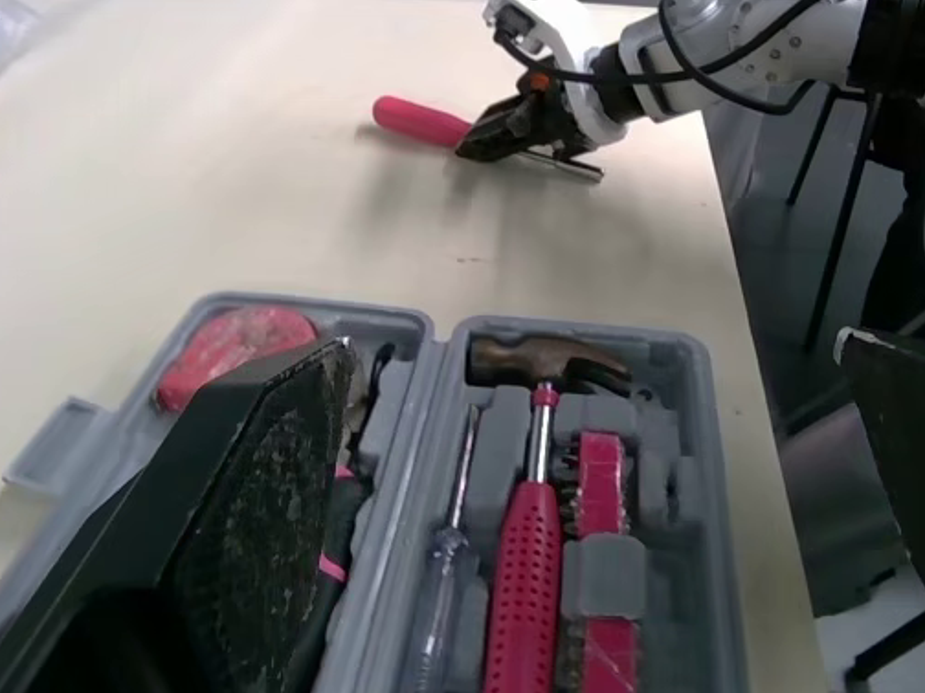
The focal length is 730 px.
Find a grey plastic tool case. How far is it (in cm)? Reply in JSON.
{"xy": [690, 671], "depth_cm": 22.9}
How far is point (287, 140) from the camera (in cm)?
50.4
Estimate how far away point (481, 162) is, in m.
0.48
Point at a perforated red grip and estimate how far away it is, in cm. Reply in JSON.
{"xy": [520, 651], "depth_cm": 22.5}
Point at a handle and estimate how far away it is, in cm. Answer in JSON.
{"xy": [426, 125], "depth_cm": 49.6}
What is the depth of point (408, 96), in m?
0.55
